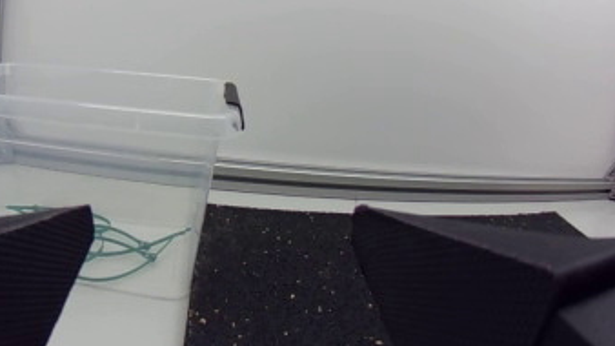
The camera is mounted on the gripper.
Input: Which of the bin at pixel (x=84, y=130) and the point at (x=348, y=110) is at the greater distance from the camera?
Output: point at (x=348, y=110)
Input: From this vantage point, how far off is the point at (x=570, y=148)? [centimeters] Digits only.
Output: 78.2
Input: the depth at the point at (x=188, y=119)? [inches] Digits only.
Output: 10.5
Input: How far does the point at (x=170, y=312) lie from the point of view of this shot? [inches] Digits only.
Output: 12.9
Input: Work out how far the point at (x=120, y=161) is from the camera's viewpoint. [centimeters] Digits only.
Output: 28.2
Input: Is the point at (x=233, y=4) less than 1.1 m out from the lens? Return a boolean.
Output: true
